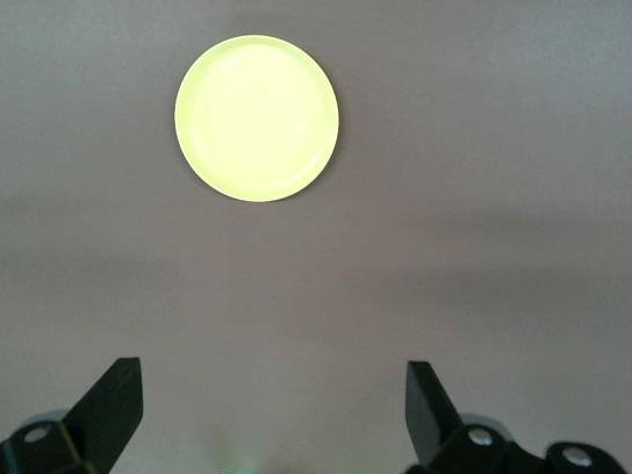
Determine the axial distance between the fingertips and the yellow plate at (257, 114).
36.5 cm

If the end effector should aim straight at the yellow plate, what in-plane move is needed?
left 4.4 cm, then up 12.6 cm

